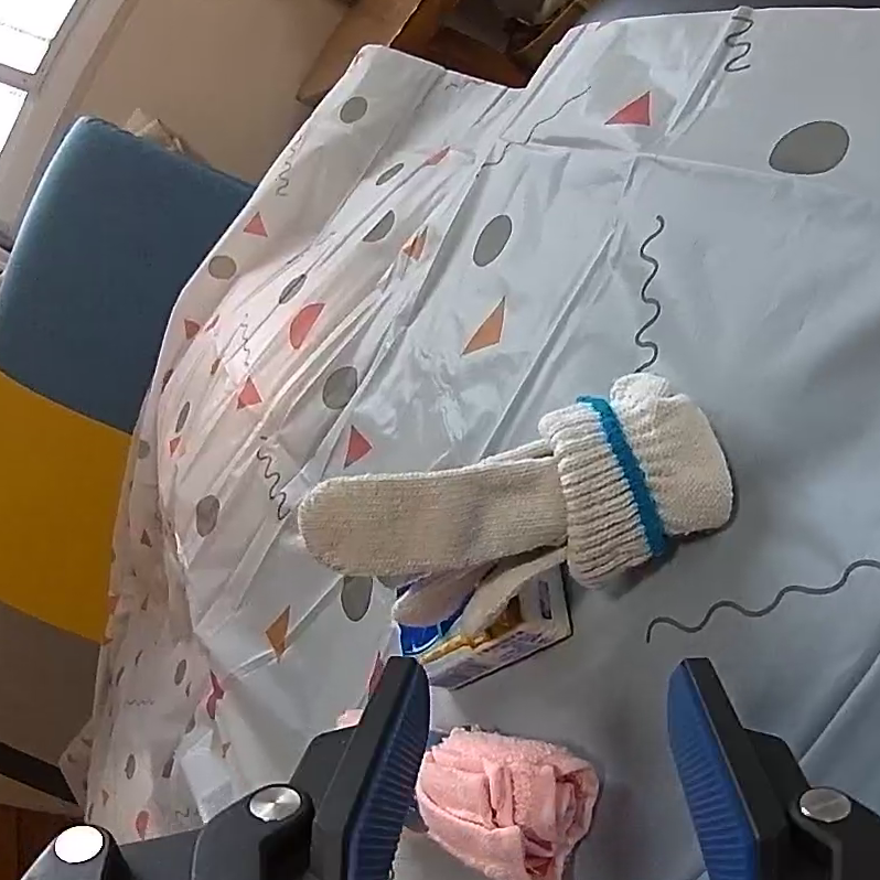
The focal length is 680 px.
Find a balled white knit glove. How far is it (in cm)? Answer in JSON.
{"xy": [629, 471], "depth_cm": 19.2}
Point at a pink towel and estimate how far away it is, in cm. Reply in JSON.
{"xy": [506, 804], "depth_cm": 18.8}
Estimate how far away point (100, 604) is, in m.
0.923
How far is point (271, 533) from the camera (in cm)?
41.3
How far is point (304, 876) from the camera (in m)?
0.068
